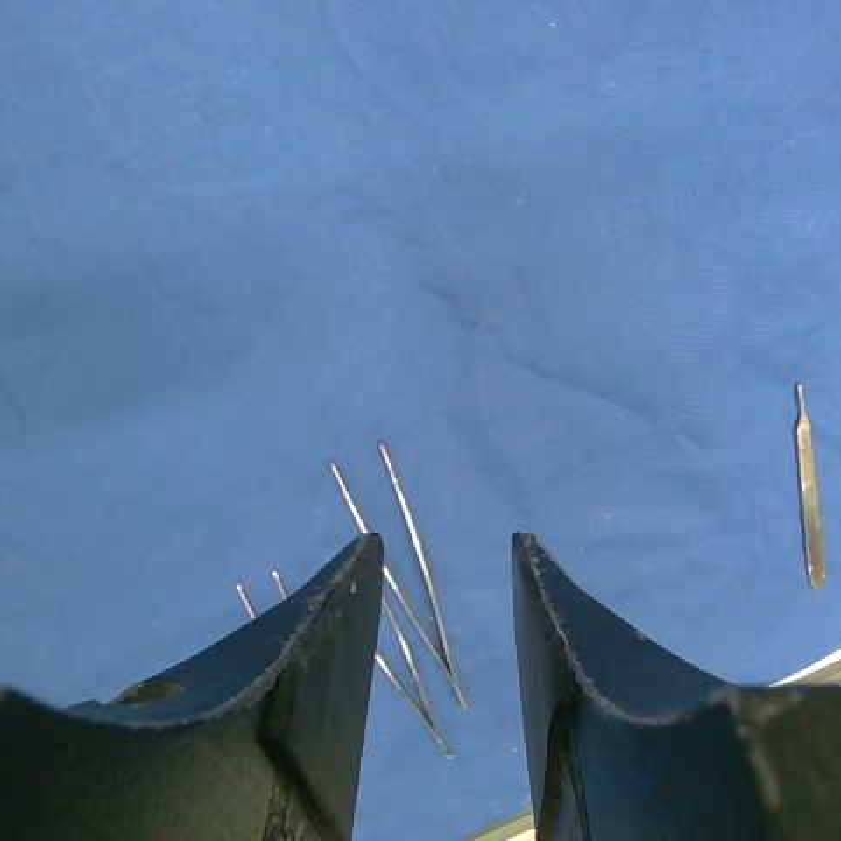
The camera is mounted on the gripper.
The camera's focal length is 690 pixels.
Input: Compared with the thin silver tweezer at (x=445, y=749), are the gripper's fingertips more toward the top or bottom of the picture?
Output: The gripper's fingertips are nearer the top of the picture than the thin silver tweezer at (x=445, y=749).
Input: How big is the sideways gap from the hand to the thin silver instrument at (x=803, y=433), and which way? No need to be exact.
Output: Looks like 164 mm right.
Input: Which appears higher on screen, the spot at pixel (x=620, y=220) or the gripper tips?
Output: The spot at pixel (x=620, y=220) is higher in the photo.
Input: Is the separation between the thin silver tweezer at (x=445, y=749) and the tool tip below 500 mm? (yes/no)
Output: yes
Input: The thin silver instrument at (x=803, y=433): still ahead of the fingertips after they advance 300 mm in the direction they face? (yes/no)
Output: no
